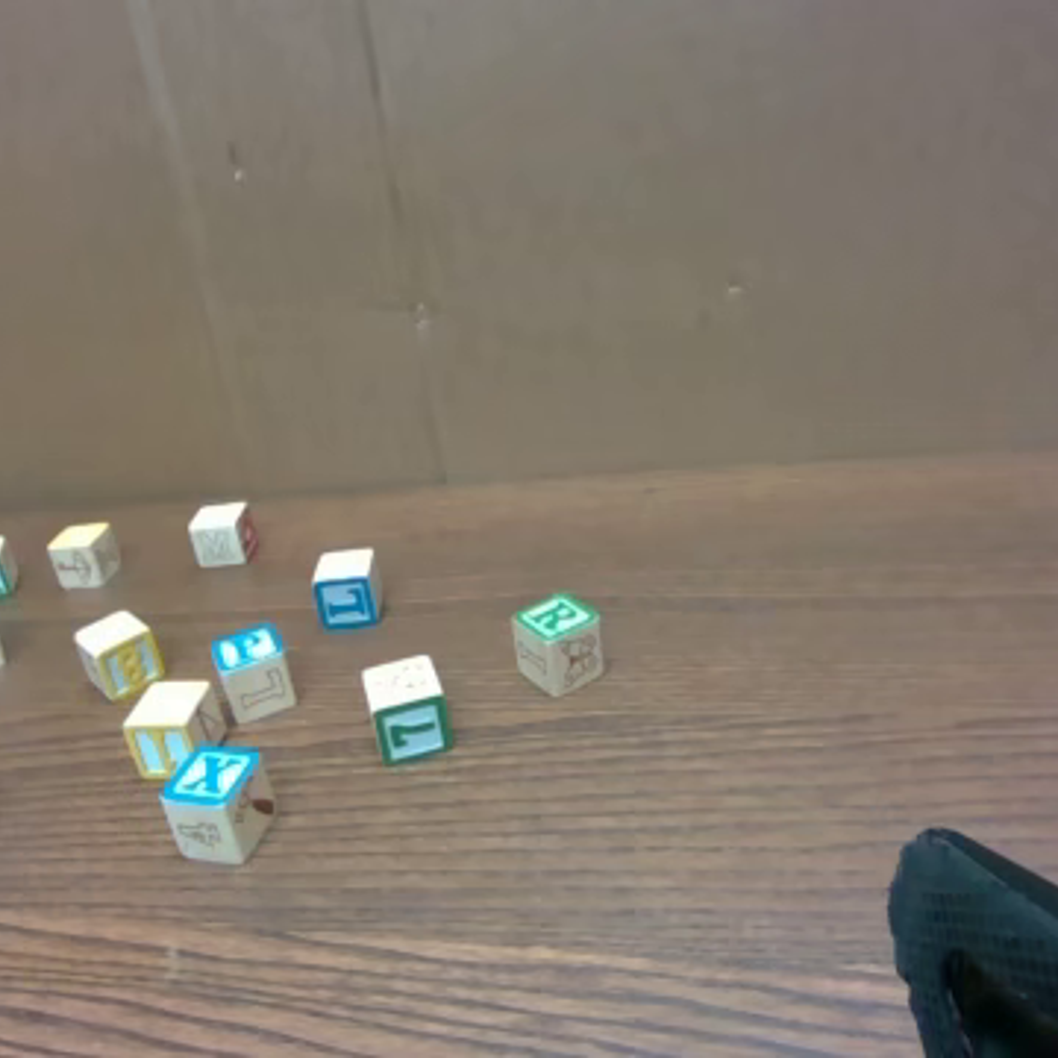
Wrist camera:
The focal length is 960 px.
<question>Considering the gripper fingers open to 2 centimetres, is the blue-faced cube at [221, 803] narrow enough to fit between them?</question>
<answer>No</answer>
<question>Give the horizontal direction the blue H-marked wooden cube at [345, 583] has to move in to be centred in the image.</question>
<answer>right</answer>
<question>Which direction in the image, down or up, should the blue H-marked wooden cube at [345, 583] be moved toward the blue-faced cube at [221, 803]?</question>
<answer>down</answer>
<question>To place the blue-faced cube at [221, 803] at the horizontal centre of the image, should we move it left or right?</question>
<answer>right</answer>
